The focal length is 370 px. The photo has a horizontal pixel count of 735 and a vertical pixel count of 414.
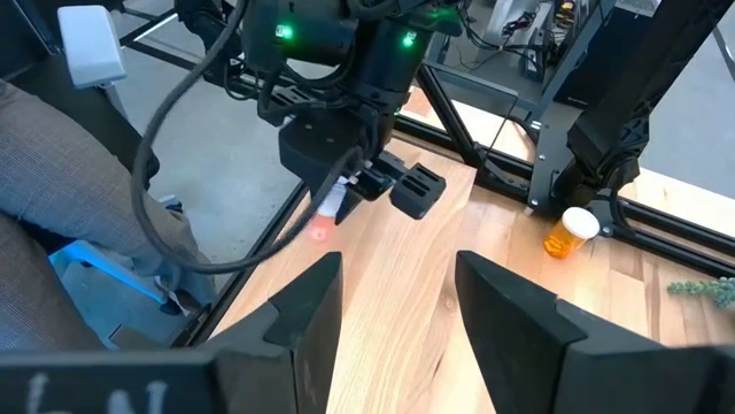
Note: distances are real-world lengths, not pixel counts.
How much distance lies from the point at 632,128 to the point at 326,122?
14.53 inches

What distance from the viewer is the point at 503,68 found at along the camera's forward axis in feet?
8.152

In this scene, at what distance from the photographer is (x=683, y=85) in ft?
7.800

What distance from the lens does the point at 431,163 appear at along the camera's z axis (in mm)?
545

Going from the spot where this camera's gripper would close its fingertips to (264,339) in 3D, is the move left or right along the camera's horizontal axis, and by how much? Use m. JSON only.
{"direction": "left", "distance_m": 0.027}

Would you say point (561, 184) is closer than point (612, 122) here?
No

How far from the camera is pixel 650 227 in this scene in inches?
22.46

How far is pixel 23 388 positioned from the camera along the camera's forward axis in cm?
3.5

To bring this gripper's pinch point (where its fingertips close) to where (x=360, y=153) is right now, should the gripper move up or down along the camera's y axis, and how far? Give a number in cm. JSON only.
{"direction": "up", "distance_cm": 5.7}

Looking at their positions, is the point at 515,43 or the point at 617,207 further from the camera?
the point at 515,43

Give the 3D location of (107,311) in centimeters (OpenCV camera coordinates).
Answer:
(-84.9, 34.8, 120.0)

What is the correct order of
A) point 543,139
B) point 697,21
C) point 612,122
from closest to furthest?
point 697,21, point 612,122, point 543,139

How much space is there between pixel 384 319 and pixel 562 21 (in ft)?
9.832

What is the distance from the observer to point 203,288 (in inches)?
40.56

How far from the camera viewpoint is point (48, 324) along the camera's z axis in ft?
2.276

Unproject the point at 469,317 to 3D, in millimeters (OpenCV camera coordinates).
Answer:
(27, 30, 97)

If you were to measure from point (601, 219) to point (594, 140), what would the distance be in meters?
0.139

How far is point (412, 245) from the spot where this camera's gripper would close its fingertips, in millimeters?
351

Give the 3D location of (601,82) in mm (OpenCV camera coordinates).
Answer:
(1394, -728, 2195)

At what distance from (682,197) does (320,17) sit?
0.692 meters

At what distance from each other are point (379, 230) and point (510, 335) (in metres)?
0.388

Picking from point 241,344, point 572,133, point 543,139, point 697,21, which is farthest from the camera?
point 543,139

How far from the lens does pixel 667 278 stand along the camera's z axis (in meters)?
0.523

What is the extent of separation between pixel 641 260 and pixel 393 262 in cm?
38.3

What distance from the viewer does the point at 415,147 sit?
560 mm

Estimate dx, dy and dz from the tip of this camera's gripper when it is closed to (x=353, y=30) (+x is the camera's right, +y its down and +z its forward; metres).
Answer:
(-0.020, -0.134, 0.136)

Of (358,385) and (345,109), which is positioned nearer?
(345,109)
